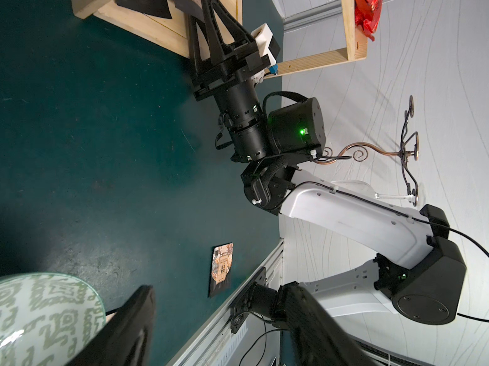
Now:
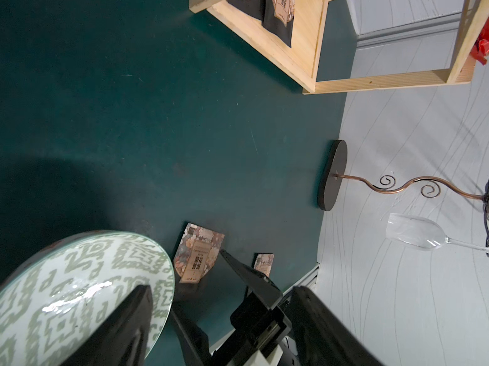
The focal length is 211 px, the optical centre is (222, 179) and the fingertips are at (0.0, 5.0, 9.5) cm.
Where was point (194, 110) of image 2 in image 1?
[106, 122]
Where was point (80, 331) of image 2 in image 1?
out of view
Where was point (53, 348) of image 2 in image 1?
out of view
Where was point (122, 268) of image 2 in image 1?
[44, 306]
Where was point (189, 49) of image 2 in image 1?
[85, 59]
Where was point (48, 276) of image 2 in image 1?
out of view
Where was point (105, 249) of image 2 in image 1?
[16, 294]
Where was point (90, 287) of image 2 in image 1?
[6, 338]
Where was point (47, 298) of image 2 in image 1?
out of view
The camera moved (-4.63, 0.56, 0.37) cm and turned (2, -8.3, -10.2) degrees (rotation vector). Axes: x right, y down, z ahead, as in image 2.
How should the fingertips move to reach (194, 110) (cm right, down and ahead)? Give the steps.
In image 1: (106, 122)
Lens distortion: small
With the camera's turn undone = (106, 122) rotated by (-2, 8.3, 10.2) degrees = (154, 117)
Parallax in x = 154 - 194 = -40 px
Pixels from centre = 154 - 222 = -68 px
Depth = (focal length * move right - pixels from centre * move ahead) / parallax = (211 * (-4.63) - (-68) * 0.37) / (-40) = (-976.93 - (-25.16)) / (-40) = -951.77 / (-40) = 23.8 cm
Right of the camera: about -3.1 cm
Down from the camera: about -7.3 cm
Offset = (right, down, depth) - fingertips = (-3.1, -7.3, 23.8) - (0.0, 5.0, 9.5) = (-3.1, -12.3, 14.3) cm
Would the fingertips close on that exact spot? no
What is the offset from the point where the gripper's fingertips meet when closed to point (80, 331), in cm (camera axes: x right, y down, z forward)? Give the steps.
In image 1: out of view, so can't triangulate
Estimated depth: about 16.6 cm
Right of the camera: about -11.2 cm
Down from the camera: about 11.3 cm
Offset = (right, down, depth) - fingertips = (-11.2, 11.3, 16.6) - (0.0, 5.0, 9.5) = (-11.2, 6.3, 7.1) cm
Would the fingertips close on that exact spot? no
